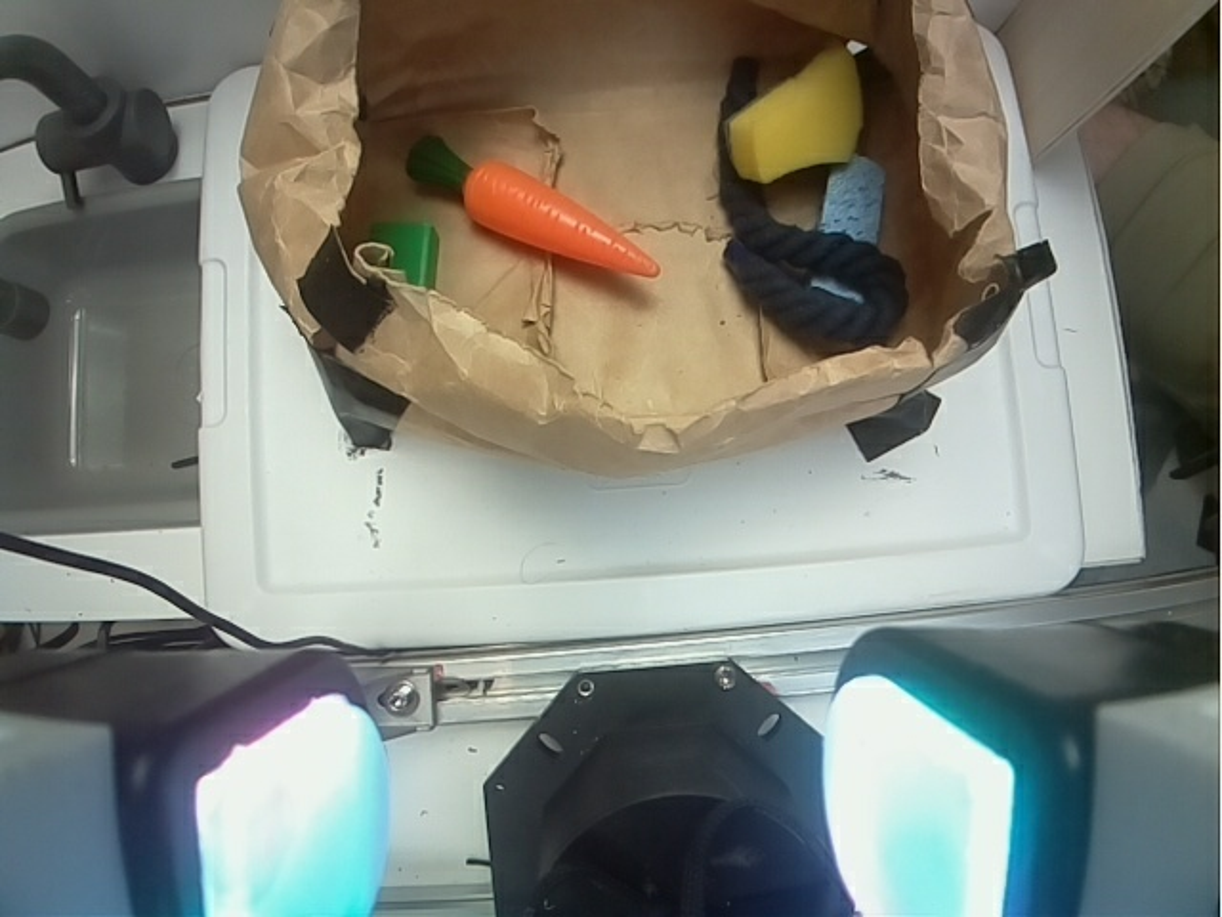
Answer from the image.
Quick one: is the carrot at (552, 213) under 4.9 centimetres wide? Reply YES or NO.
YES.
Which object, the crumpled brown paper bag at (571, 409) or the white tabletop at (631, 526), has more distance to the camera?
white tabletop
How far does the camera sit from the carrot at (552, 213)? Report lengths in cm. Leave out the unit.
27.5
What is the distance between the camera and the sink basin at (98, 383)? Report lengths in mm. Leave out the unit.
328
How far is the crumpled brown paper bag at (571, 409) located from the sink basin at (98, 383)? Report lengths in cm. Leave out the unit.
30.7
